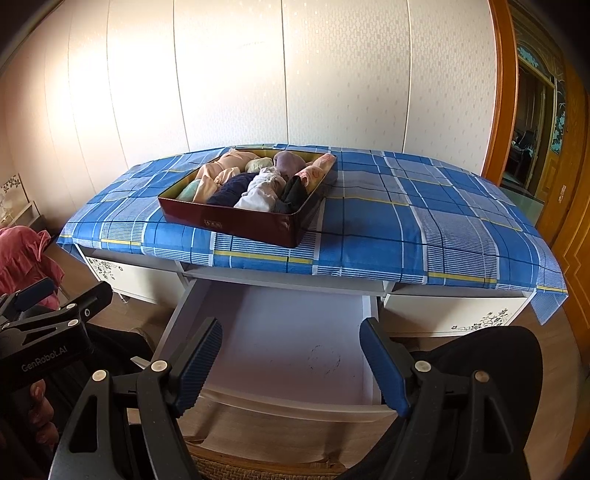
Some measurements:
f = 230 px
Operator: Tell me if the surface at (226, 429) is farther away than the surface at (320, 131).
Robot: no
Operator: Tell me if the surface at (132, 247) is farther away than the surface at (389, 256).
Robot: yes
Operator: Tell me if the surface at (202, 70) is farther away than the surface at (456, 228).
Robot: yes
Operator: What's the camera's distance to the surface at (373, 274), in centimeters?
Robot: Looks like 32.1 centimetres.
